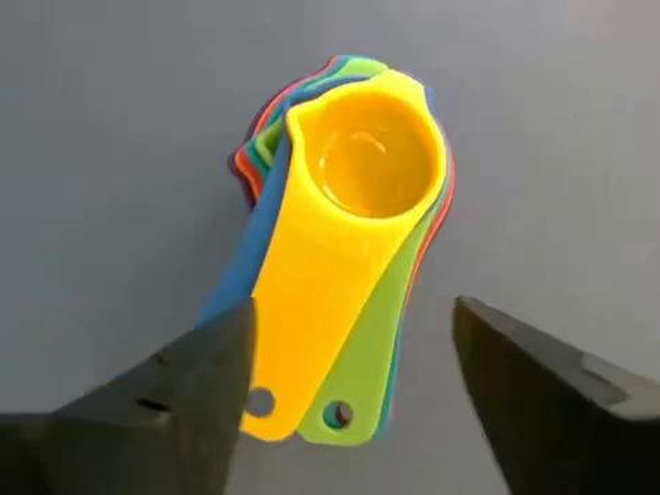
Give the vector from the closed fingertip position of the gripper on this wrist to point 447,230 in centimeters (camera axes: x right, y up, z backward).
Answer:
(5.1, 2.7, -12.1)

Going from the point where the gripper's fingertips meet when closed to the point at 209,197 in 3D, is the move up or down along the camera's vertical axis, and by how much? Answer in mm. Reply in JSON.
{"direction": "up", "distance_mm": 43}

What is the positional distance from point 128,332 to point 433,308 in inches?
5.57

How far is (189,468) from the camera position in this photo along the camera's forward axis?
0.210ft

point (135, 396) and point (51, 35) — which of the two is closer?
point (135, 396)

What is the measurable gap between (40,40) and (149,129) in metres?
0.075

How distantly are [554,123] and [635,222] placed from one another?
2.72 inches

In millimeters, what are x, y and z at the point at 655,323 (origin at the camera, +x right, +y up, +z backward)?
(167, -39, -232)

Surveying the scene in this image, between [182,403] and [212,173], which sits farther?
[212,173]

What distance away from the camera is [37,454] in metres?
0.035

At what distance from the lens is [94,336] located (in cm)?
19.7

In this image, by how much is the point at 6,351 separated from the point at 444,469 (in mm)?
199

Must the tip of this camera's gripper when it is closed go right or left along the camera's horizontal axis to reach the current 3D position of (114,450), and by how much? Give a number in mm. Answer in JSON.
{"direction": "left", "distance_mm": 30}

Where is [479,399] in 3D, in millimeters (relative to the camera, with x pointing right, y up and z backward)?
(31, -32, -95)

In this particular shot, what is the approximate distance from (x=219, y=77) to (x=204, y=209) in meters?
0.072

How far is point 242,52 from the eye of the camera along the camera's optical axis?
0.786 ft

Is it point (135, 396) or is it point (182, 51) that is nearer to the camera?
point (135, 396)

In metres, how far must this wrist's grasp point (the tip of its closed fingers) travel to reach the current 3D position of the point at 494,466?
0.142

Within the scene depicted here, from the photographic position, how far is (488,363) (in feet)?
0.297

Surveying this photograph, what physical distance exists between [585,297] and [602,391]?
0.188m

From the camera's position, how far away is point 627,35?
0.275 m

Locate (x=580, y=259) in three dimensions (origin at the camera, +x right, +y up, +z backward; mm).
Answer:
(130, -6, -235)

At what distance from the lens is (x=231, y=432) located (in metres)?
0.085

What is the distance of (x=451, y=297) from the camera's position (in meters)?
0.222

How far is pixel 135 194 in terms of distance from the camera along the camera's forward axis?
214 millimetres
